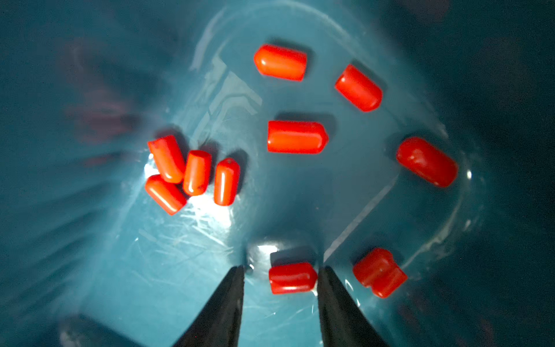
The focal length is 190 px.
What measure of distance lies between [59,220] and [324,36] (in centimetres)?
11.9

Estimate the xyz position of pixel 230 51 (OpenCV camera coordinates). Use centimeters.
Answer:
(-1.8, -4.3, 7.5)

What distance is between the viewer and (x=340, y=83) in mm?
76

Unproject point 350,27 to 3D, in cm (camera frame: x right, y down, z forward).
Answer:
(2.7, -5.0, 7.3)

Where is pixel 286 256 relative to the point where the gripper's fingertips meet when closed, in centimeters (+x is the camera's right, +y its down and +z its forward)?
(0.4, -0.9, 0.5)

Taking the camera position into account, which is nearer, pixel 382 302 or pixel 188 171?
pixel 188 171

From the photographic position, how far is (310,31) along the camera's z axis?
74 mm

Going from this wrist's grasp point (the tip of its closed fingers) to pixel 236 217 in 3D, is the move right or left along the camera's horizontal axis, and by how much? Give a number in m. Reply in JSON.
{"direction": "left", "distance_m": 0.021}

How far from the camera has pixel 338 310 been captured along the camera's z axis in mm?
65

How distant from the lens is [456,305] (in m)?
0.087

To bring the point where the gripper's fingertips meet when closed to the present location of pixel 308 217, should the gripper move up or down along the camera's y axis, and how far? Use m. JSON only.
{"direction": "up", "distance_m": 0.029}

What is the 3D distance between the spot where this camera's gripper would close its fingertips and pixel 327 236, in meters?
0.031

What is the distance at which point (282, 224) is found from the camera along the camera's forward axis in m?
0.095

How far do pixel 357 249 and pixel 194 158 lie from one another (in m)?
0.088

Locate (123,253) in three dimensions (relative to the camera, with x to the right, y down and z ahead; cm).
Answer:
(-8.0, 4.0, 10.0)

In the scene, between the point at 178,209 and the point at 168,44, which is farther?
the point at 178,209

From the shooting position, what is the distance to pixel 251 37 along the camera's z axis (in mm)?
74

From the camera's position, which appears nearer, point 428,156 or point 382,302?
point 428,156

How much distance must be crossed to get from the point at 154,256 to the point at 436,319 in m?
0.140

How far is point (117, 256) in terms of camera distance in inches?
3.97

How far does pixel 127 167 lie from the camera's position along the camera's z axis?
8.5 centimetres

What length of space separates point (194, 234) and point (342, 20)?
108mm

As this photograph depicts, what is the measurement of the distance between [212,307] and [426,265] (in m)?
0.104

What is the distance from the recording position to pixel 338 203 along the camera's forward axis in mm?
92
